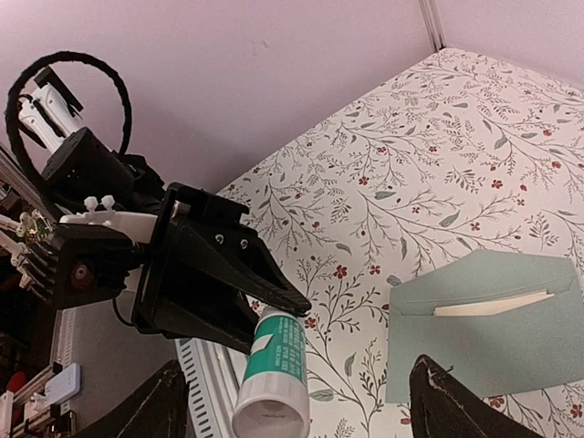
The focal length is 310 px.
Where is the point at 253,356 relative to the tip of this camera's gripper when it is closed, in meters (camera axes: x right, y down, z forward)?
(-0.016, -0.002, 0.012)

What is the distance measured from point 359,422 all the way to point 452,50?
2.638 feet

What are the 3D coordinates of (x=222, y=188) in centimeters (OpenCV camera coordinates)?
(-16.6, -6.6, 71.9)

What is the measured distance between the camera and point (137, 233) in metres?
0.169

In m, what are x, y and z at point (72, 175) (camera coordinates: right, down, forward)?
(-0.149, -0.028, 0.173)

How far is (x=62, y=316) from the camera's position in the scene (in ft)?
2.176

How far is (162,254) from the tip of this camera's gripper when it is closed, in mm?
109

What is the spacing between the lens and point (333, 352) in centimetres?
33.0

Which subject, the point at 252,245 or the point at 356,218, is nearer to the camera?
the point at 252,245

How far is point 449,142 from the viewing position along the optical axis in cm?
45.3

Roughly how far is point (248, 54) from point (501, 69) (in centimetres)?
53.8

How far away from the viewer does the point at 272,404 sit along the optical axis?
0.079 meters

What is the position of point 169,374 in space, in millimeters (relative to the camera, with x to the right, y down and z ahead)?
(-39, 50, 84)

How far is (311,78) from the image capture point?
0.650 metres

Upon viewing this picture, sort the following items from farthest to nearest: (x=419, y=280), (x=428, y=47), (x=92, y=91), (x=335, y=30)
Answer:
(x=428, y=47), (x=335, y=30), (x=92, y=91), (x=419, y=280)

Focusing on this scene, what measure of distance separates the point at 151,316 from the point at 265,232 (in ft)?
1.152

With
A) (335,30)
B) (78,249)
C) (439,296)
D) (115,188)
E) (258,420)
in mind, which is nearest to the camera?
(258,420)

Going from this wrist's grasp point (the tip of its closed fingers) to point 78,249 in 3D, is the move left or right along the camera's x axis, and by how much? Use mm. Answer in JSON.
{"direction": "left", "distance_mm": 92}

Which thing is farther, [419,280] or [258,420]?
[419,280]

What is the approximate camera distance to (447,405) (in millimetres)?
66

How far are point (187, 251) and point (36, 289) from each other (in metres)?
0.081

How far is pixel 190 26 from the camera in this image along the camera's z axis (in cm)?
49.7

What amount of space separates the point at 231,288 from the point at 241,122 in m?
0.536

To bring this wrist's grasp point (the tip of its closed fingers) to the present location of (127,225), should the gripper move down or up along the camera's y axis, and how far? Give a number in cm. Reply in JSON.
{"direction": "up", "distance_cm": 4.7}

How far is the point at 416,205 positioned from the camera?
0.408 m

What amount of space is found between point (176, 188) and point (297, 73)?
1.799ft

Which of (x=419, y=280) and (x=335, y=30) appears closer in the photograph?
(x=419, y=280)
